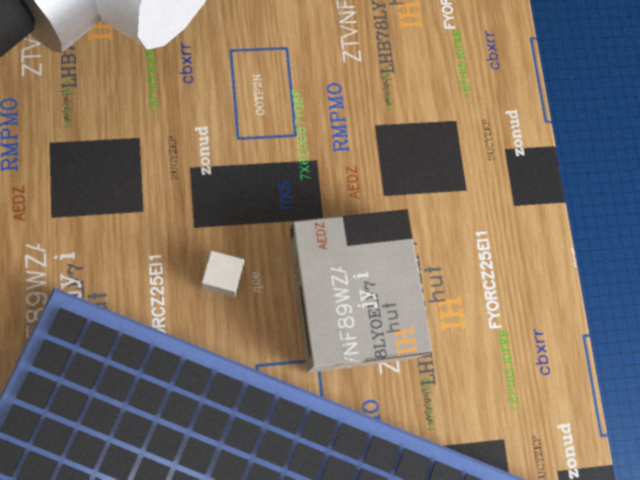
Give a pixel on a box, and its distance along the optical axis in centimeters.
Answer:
[358,290], 46.7 centimeters

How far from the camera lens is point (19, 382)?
455 mm

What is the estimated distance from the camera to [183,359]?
18.43 inches

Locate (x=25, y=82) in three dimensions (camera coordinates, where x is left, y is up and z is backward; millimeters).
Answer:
(182, 97, -513)

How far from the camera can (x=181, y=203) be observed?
50.5 centimetres

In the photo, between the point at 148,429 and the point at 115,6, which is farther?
the point at 148,429

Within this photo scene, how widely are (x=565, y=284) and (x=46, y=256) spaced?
316mm

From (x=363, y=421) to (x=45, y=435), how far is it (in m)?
0.174

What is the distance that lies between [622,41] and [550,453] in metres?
1.346

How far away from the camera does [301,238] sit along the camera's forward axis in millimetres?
471

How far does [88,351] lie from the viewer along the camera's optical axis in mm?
463

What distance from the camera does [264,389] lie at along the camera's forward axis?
0.469 meters

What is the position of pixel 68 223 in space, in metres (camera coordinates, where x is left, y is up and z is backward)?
(0.150, 0.010, -0.494)

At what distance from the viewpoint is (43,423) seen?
449 millimetres

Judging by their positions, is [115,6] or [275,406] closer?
[115,6]

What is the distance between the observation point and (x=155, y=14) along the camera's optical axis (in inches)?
17.27

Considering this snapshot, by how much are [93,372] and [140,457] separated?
53 millimetres

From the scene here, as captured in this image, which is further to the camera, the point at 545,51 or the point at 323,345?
the point at 545,51
